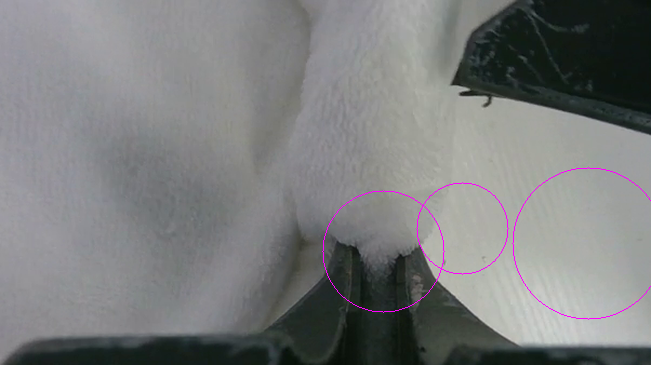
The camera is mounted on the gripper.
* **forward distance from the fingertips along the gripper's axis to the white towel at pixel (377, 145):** 0.8 centimetres
